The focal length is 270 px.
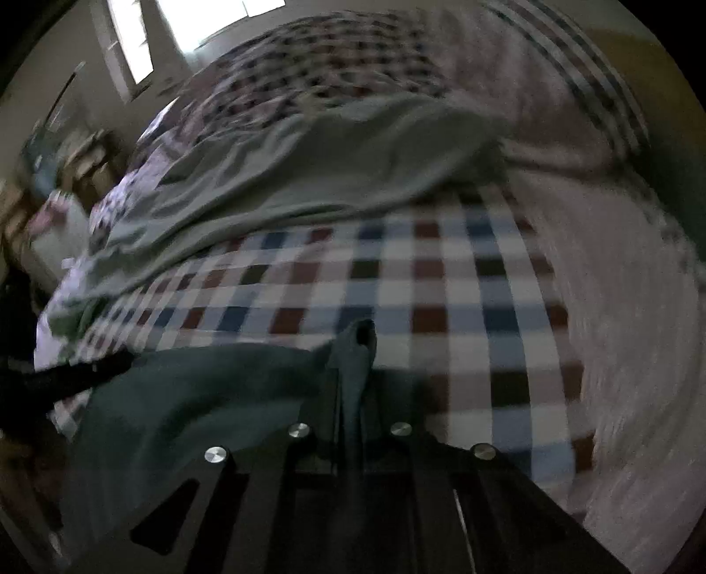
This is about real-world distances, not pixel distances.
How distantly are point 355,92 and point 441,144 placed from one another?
273 millimetres

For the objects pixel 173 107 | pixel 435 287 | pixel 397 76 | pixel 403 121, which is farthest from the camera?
pixel 173 107

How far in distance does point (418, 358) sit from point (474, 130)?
0.229 m

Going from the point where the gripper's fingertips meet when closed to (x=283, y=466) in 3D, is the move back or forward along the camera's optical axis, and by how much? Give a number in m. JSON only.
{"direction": "back", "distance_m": 0.068}

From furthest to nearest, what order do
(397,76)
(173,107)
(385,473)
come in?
1. (173,107)
2. (397,76)
3. (385,473)

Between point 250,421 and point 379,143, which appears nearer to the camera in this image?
point 250,421

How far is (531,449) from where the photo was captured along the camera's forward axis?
0.341ft

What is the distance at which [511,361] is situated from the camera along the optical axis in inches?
5.47

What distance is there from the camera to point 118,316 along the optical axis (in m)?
0.271

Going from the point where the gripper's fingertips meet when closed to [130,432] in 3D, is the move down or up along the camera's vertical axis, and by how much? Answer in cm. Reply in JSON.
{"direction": "down", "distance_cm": 5.0}

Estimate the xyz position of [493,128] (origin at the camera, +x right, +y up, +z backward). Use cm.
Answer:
(15.0, 18.3, -20.4)

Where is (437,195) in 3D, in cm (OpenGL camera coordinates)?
(9.3, 11.5, -25.3)

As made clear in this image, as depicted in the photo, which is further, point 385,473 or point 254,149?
point 254,149

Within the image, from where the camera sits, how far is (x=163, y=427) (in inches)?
5.09

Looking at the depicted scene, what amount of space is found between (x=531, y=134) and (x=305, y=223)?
37.4cm

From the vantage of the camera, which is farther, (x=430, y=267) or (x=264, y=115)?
(x=264, y=115)

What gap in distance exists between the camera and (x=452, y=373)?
5.76 inches

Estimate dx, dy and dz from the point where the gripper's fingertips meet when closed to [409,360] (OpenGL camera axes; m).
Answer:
(0.036, 0.004, -0.028)

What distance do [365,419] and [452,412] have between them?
0.073 m

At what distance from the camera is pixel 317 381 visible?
0.483 feet

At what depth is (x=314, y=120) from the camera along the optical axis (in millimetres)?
281

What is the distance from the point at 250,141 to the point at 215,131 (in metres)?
0.209

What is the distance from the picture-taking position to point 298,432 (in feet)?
0.247

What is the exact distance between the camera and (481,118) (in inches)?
7.85

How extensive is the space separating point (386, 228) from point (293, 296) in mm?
104

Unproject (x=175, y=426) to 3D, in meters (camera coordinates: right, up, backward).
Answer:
(-0.107, -0.075, -0.132)

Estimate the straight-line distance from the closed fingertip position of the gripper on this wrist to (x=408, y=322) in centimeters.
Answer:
6.4
